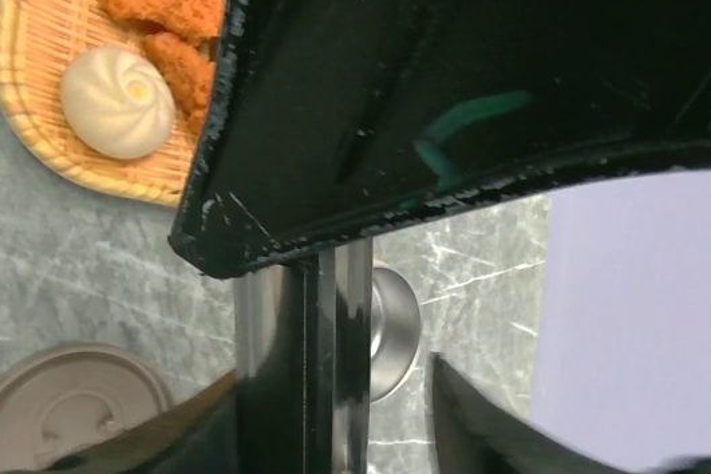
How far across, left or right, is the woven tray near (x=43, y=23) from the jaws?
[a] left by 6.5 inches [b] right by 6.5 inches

[a]

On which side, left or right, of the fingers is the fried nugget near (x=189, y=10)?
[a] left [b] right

[a]

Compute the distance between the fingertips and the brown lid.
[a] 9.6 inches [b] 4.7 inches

[a]

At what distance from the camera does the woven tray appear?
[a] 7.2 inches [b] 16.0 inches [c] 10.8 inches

[c]

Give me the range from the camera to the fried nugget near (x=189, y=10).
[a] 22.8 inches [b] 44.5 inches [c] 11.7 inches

[c]

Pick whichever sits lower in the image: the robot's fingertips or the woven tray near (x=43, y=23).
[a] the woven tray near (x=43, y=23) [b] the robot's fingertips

[b]

